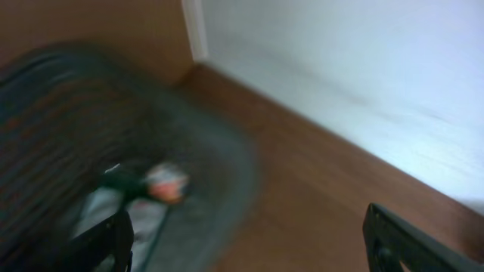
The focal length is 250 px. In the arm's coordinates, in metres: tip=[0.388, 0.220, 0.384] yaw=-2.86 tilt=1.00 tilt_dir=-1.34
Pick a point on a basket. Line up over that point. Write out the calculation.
Basket: pixel (90, 151)
Going straight down, the gripper lands at: (225, 270)
Gap right in the image ≈ -0.227 m
Gap up in the image ≈ 0.162 m
Image right, in the arm's axes = (cos(yaw), sin(yaw)) = (cos(-2.86), sin(-2.86)) = (-0.961, -0.278)
Image up, in the arm's axes = (-sin(yaw), cos(yaw)) = (0.278, -0.961)
Move = gap right × image right + gap up × image up = -0.227 × (-0.961, -0.278) + 0.162 × (0.278, -0.961) = (0.263, -0.093) m
Target = tip + move = (0.388, 0.220) + (0.263, -0.093) = (0.651, 0.127) m
Length of the move = √(0.263² + (-0.093)²) = 0.279 m
Lined up before moving (within 0.02 m)? 0.279 ≥ 0.02, so no
